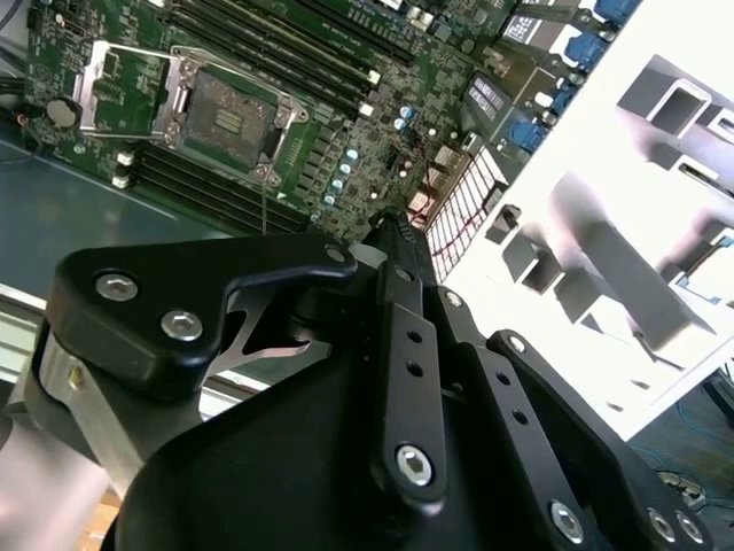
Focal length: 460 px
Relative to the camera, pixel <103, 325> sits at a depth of 70 millimetres.
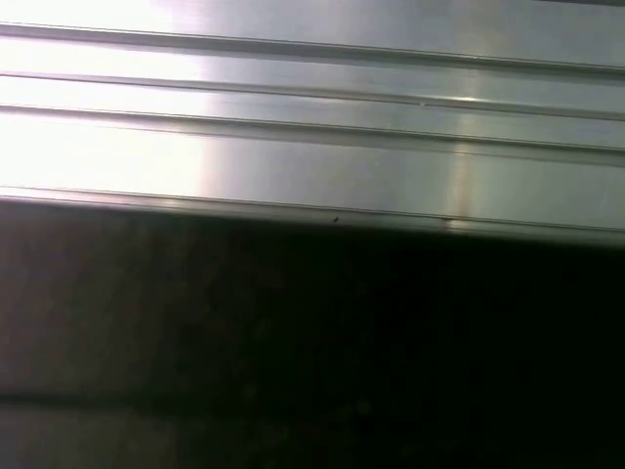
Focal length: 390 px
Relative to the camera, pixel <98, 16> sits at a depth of 184 millimetres.
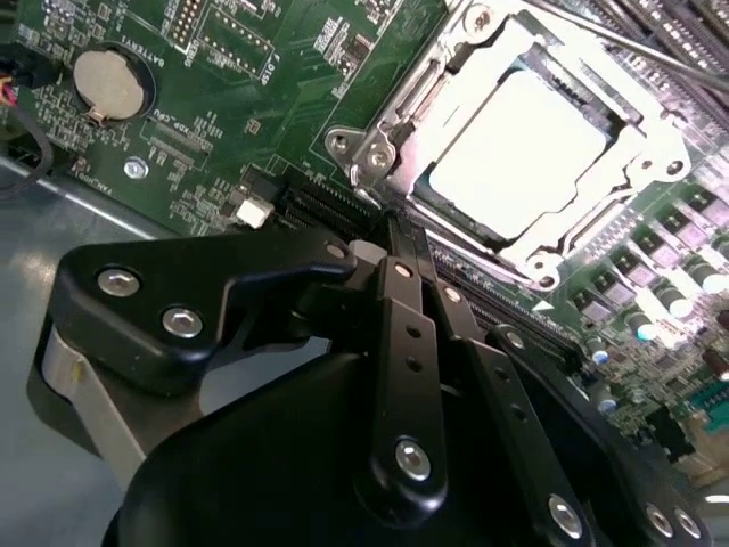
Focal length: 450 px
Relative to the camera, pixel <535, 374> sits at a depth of 110 millimetres.
